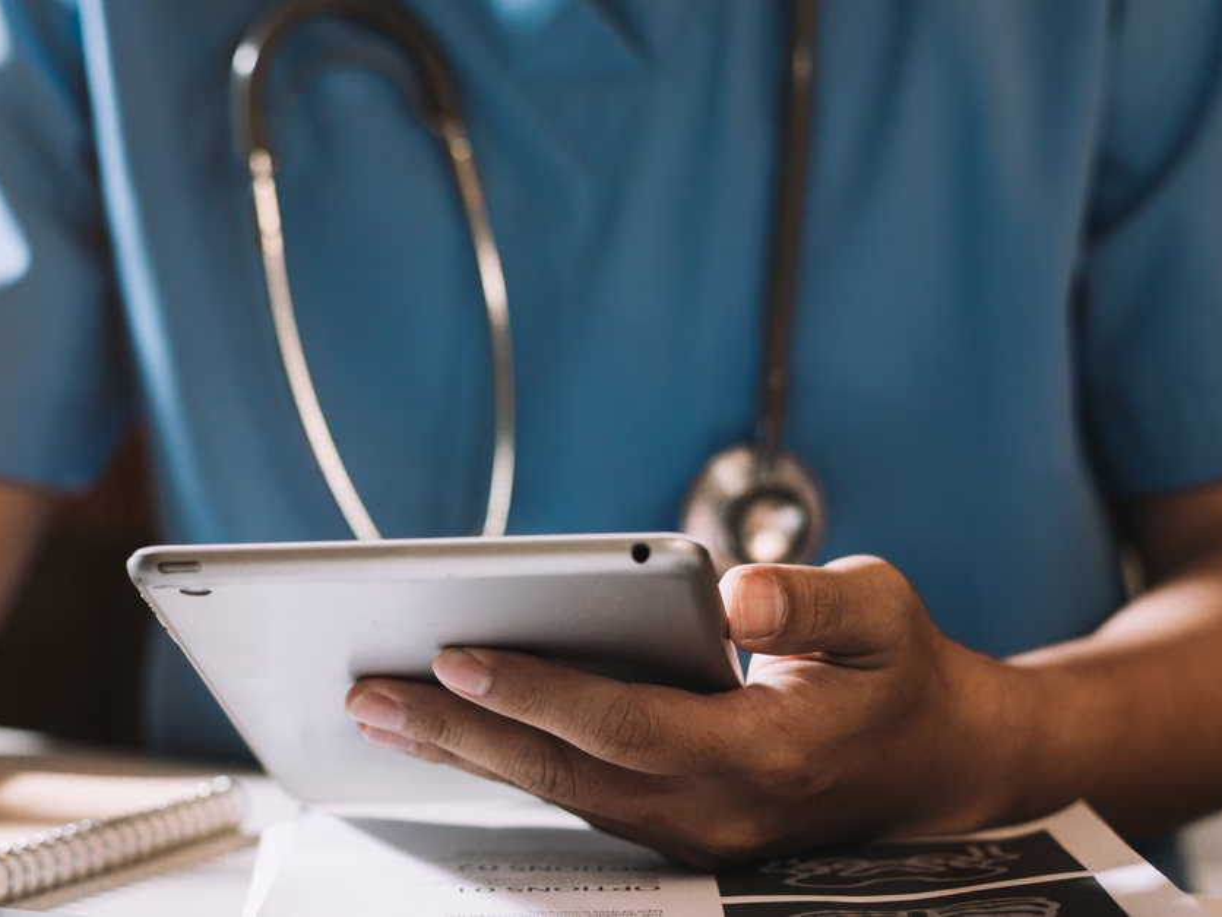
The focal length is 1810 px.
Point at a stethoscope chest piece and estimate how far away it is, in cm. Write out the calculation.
Position in the image: (754, 509)
Endpoints: (684, 499), (823, 518)
Size in the image = √((823 − 684)² + (518 − 499)²) = 140 px
True size ≈ 5.1 cm
Distance = focal length × true size ÷ size in the image = 1810 × 5.1 ÷ 140 = 65.9 cm
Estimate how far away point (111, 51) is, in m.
0.721
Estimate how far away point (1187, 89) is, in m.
0.688
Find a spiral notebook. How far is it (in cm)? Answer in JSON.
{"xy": [8, 829], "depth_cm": 53.1}
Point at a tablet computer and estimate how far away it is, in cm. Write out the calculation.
Position in the image: (410, 619)
Endpoints: (187, 655), (719, 609)
Size in the image = √((719 − 187)² + (655 − 609)²) = 534 px
True size ≈ 12.5 cm
Distance = focal length × true size ÷ size in the image = 1810 × 12.5 ÷ 534 = 42.4 cm
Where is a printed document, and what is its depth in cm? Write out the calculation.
Position in the image: (667, 889)
Endpoints: (260, 868), (1200, 910)
Size in the image = √((1200 − 260)² + (910 − 868)²) = 941 px
True size ≈ 23.9 cm
Distance = focal length × true size ÷ size in the image = 1810 × 23.9 ÷ 941 = 46.0 cm
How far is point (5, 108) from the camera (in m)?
0.751
